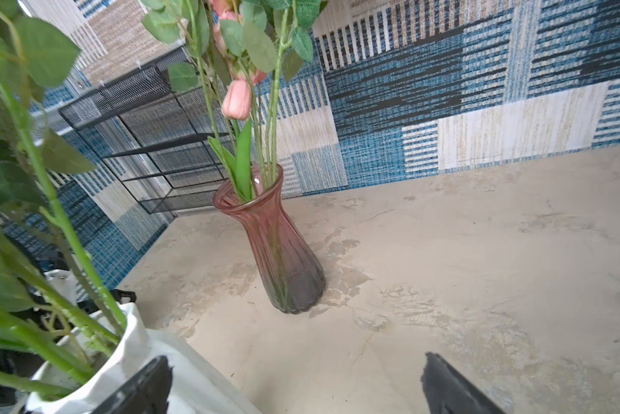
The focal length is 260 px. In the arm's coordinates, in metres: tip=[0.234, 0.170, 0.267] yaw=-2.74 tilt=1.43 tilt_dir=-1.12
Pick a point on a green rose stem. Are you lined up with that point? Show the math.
Green rose stem: at (17, 383)
Spot straight below the gripper: below the image
Error right in the image ≈ -0.178 m
Error up in the image ≈ 0.029 m
Image right, in the arm's axes = (cos(yaw), sin(yaw)) = (cos(-2.74), sin(-2.74)) = (-0.920, -0.391)
Image up, in the arm's axes = (-sin(yaw), cos(yaw)) = (0.391, -0.920)
Move = error right × image right + error up × image up = -0.178 × (-0.920, -0.391) + 0.029 × (0.391, -0.920) = (0.175, 0.043) m
Target = tip + move = (0.234, 0.170) + (0.175, 0.043) = (0.409, 0.213) m
Length of the move = √(0.175² + 0.043²) = 0.180 m
Lined up (within 0.02 m)? 0.180 ≥ 0.02, so no
